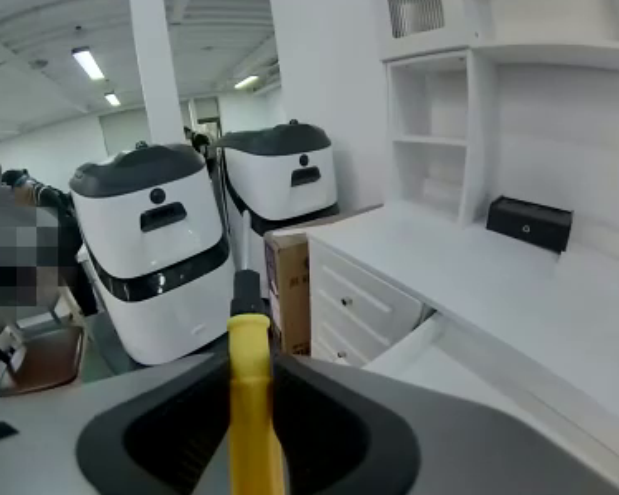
Q: Work out how far the point at (310, 378) is from the camera's viewpoint. Measure in cm. Roughly is fine. Number only.
A: 9
Q: The point at (288, 110): more than 300 cm from the lens or not? (Y/N)
A: N
Q: Is the screwdriver seen at (250, 436) nearer to the camera than the point at (139, 204), or the other way round?
A: screwdriver seen at (250, 436)
Q: Say the depth of the point at (148, 321). Measure in cm. Roughly is fine. Number only.
A: 76
Q: depth of the point at (403, 290)
Measure in cm. Roughly is fine. Number only.
A: 50
Q: Please identify which of the point at (260, 45) and the point at (90, 199) is nearest the camera.
A: point at (90, 199)
Q: distance the screwdriver seen at (250, 436) and the point at (403, 290)
Measure in cm. Roughly is fine. Number only.
A: 46
